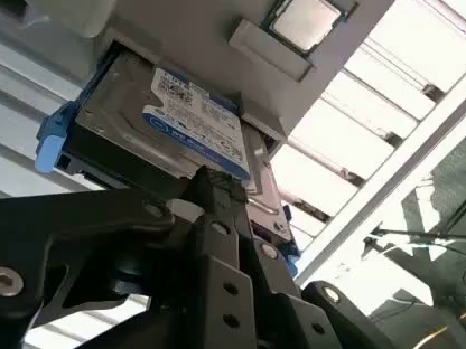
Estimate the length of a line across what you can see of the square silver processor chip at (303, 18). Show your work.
Real span ≈ 3.4 cm
Endpoints: (281, 3), (327, 34)
Span in the image = √((327 - 281)² + (34 - 3)²) = 55 px
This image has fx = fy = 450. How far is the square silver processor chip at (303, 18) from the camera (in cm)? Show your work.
Depth = focal length × real span / span in the image = 450 × 3.4 / 55 = 27.8 cm
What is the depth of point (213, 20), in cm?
27.5
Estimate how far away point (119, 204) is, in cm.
10.6
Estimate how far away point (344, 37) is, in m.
0.279
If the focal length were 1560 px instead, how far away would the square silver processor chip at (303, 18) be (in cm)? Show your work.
Depth = focal length × real span / span in the image = 1560 × 3.4 / 55 = 96.4 cm
